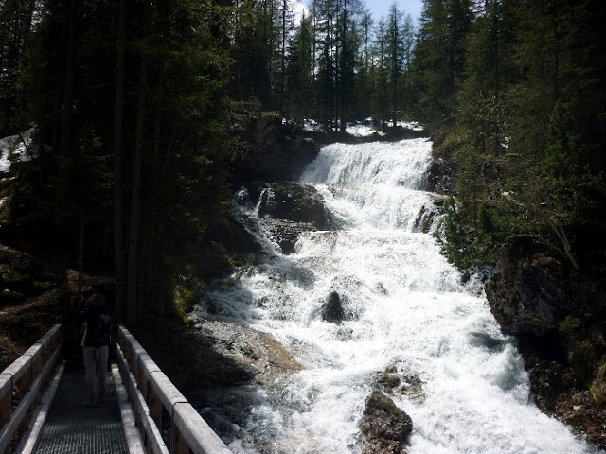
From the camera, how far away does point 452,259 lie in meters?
17.1

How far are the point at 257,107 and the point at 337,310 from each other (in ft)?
80.7

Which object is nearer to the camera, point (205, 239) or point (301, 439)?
point (301, 439)

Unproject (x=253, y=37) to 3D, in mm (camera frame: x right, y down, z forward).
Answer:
(-4723, -18037, 41125)

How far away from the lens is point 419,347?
1546 cm

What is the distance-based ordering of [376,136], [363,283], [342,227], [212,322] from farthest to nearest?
1. [376,136]
2. [342,227]
3. [363,283]
4. [212,322]

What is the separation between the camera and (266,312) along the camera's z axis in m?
20.3

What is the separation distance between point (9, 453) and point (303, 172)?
3697cm

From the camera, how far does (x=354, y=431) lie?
11.3 meters

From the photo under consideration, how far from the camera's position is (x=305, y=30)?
2218 inches

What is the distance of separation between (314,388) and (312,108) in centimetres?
4668

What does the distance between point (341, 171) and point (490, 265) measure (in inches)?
813

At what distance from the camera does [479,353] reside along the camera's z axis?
48.0ft

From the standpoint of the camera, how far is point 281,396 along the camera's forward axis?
1295cm

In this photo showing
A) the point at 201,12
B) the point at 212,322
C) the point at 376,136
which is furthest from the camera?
the point at 376,136

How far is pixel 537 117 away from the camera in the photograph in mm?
19375

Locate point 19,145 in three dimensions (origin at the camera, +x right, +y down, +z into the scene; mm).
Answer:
(-16502, -4766, 25188)

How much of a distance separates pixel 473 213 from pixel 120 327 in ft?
51.7

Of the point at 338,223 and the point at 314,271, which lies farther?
the point at 338,223

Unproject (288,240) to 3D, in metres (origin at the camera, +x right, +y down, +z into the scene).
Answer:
(-0.95, 0.89, 28.09)

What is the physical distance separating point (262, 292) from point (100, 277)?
27.7 feet

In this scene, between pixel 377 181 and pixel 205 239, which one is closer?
pixel 205 239

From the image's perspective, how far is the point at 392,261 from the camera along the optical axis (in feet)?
75.6
